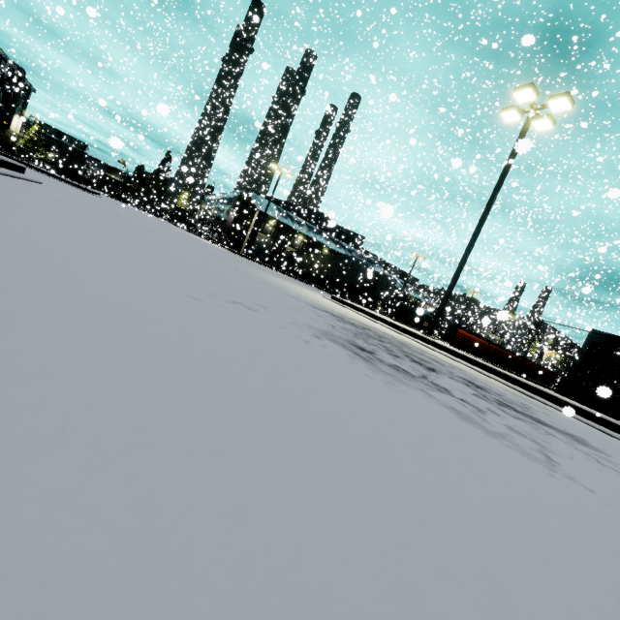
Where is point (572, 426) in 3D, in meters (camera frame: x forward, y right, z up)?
(4.63, 3.91, -1.74)

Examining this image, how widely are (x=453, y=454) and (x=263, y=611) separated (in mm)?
1161

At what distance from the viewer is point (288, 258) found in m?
44.2

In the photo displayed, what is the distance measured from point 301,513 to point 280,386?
683mm

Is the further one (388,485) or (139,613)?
(388,485)

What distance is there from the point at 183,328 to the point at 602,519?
80.1 inches

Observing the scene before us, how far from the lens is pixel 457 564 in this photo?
2.31 feet

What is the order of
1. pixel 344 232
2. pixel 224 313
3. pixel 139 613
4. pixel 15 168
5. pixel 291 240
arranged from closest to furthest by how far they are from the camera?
pixel 139 613, pixel 224 313, pixel 15 168, pixel 291 240, pixel 344 232

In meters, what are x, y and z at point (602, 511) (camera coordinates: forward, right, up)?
(1.45, 1.37, -0.94)

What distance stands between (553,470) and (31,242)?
3.37 metres

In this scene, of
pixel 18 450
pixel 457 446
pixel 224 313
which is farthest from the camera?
pixel 224 313

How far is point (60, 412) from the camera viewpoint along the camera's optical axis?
0.63 m

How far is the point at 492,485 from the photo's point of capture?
119cm

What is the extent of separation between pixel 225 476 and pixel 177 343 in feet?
2.52

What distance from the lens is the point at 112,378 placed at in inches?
32.5

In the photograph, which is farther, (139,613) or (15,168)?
(15,168)

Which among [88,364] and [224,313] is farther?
[224,313]

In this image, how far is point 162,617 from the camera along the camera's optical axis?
38 cm

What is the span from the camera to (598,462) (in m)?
2.63

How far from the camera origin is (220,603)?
425 mm

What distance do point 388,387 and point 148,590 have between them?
1.84 m

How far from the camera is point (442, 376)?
154 inches

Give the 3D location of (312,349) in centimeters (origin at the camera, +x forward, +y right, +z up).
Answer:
(226, 2, -29)
